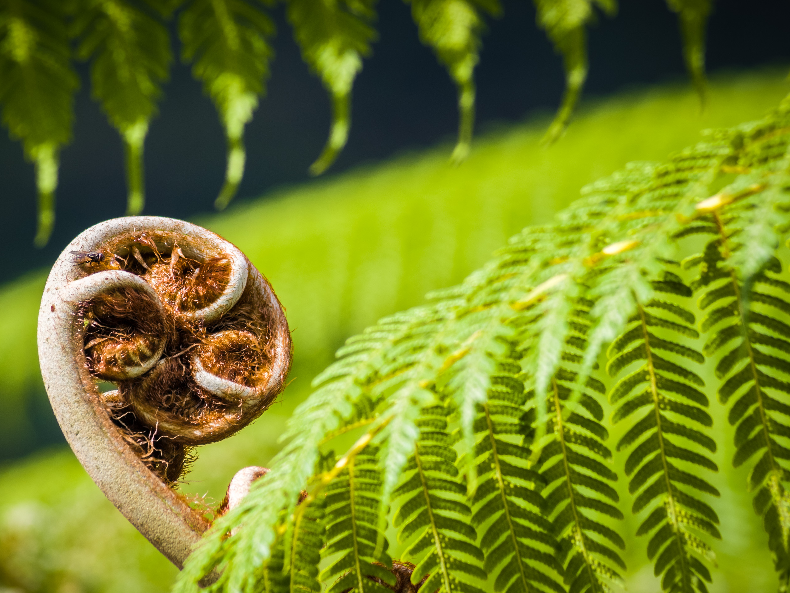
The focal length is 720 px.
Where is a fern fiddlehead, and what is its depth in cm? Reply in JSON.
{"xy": [156, 359], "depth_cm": 16.7}
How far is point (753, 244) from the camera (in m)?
0.16
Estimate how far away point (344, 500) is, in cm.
17.2
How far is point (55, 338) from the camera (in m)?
0.16
